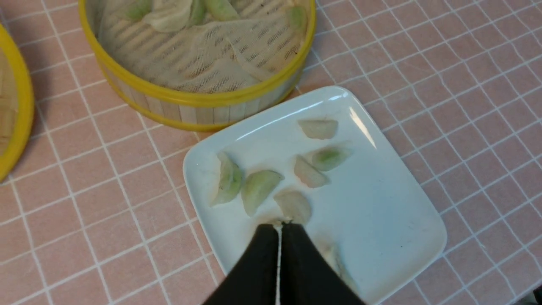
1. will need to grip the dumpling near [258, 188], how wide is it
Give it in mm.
30 mm or so.
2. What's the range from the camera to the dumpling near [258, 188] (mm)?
About 409 mm.
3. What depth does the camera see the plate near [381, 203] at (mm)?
Approximately 439 mm.
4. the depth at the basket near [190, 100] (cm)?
38.3 cm from the camera.
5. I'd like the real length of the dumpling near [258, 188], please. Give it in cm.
About 4.7 cm.
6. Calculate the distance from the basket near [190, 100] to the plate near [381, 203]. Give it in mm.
About 241 mm.
